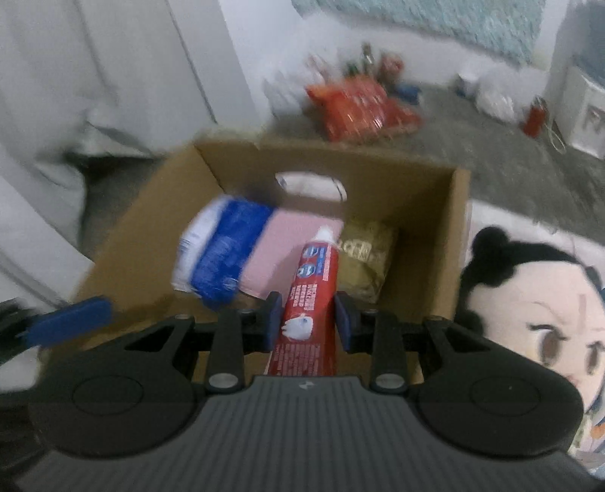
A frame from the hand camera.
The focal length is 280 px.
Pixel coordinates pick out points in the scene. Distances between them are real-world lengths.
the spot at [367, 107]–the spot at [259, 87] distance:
0.50 m
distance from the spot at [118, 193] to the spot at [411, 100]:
1.47 m
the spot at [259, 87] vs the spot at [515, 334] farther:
the spot at [259, 87]
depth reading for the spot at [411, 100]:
1.17 m
